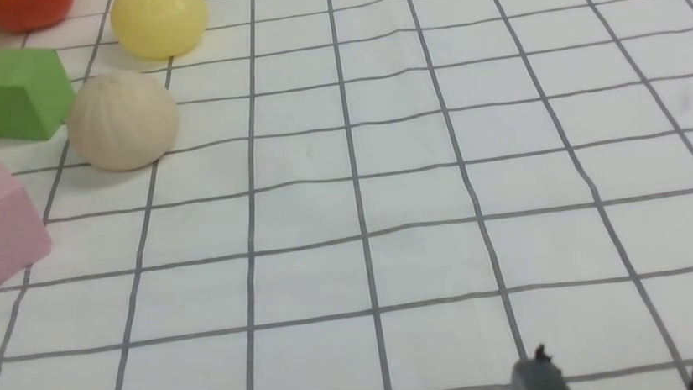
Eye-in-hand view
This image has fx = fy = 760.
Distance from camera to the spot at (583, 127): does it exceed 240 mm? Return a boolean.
True
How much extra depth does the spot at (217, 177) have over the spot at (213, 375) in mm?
The difference in camera distance, the spot at (217, 177) minus the spot at (213, 375), is 86 mm.
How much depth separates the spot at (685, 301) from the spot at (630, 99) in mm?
Depth-wise, the spot at (630, 99) exceeds the spot at (685, 301) by 92 mm.
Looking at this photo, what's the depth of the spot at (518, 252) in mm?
The z-distance from the camera to the spot at (518, 252) is 299 mm.
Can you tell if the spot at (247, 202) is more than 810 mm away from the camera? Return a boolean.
False
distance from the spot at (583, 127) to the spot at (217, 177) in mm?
Between the spot at (583, 127) and the spot at (217, 177), the distance is 170 mm.
